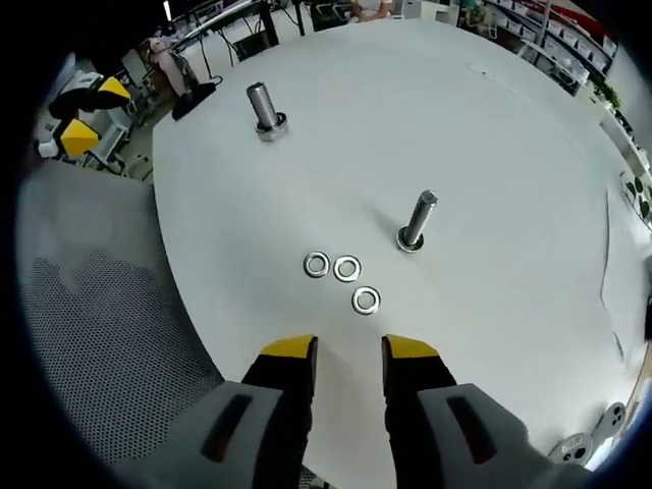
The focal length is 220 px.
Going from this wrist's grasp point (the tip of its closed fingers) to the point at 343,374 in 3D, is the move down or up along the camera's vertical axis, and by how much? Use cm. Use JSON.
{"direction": "down", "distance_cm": 3.3}

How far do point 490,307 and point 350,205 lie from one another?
13.6 cm

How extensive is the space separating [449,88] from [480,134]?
4.42 inches

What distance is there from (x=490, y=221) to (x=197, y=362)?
0.974 ft

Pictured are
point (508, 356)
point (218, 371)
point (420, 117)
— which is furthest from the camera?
point (420, 117)

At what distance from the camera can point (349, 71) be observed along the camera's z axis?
0.847 feet

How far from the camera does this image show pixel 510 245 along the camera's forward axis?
0.14 meters

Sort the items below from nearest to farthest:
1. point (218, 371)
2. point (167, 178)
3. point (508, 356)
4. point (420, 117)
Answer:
point (508, 356), point (218, 371), point (420, 117), point (167, 178)

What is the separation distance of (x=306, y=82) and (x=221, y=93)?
193 millimetres

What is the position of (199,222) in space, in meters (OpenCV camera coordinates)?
(-0.143, -0.021, 0.183)

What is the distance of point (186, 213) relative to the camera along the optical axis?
0.19 metres

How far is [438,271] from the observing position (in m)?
0.14

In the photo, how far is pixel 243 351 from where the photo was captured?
0.448 feet

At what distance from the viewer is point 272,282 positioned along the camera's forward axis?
0.15 meters

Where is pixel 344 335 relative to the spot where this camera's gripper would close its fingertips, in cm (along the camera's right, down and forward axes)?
(-0.9, 0.6, 0.8)

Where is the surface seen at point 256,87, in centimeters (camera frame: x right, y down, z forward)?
(-7.9, -14.6, 15.0)

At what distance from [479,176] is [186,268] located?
293 mm

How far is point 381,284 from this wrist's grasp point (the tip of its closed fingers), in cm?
3.6

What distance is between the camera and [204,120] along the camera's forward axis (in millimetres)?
263

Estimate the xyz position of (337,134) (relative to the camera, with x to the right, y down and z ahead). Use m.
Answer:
(-0.003, -0.111, 0.200)

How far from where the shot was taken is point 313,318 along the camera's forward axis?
142 mm

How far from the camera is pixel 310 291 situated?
0.487 feet

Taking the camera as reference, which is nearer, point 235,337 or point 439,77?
point 235,337

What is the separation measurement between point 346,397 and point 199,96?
1.779 ft

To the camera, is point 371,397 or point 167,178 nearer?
point 371,397

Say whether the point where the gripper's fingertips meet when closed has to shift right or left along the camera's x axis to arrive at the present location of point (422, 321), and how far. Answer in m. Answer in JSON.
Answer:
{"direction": "right", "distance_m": 0.044}

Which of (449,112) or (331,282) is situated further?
(449,112)
